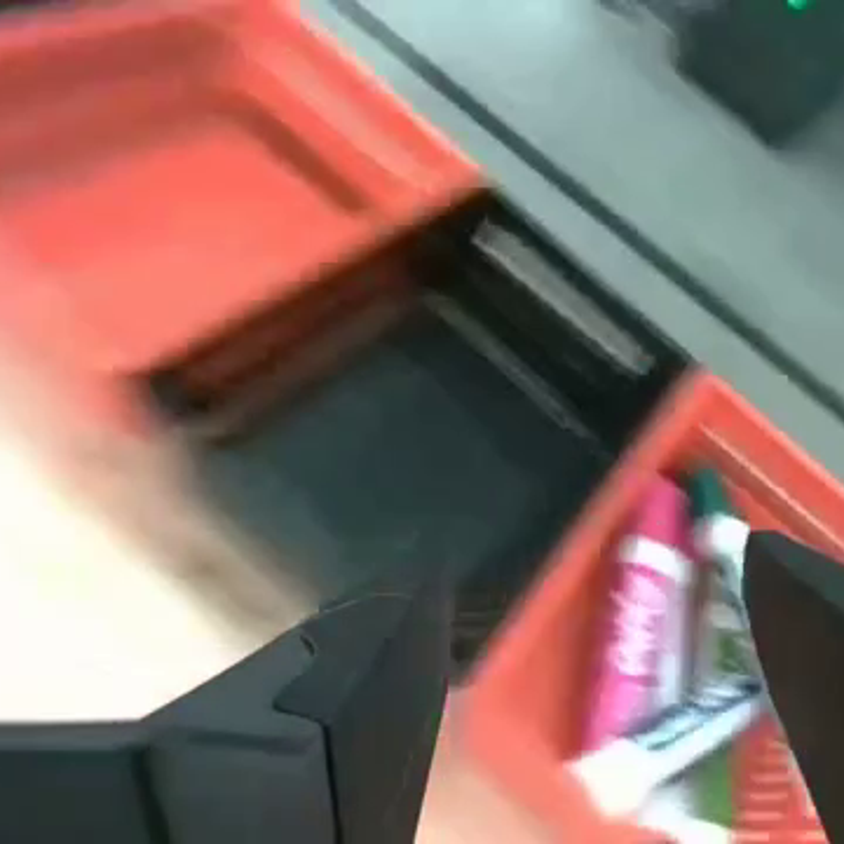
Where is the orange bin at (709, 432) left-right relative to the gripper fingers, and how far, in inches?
Right by 2.2in.
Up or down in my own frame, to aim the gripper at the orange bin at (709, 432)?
Down.
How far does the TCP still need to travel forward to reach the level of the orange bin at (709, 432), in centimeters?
16.4cm.
